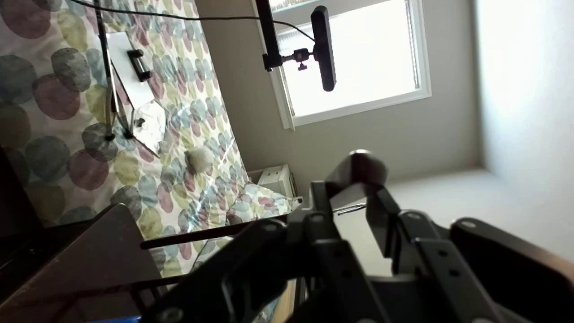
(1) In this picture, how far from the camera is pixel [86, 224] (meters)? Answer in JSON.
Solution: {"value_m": 0.57}
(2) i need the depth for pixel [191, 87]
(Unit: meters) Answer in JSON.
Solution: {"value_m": 2.20}
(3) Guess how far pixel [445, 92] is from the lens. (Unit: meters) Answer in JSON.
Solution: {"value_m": 3.25}
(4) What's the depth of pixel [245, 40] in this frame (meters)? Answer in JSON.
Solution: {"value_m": 3.25}
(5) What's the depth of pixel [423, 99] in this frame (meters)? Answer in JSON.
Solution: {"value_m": 3.29}
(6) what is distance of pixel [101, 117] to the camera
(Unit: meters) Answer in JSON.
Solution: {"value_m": 1.23}
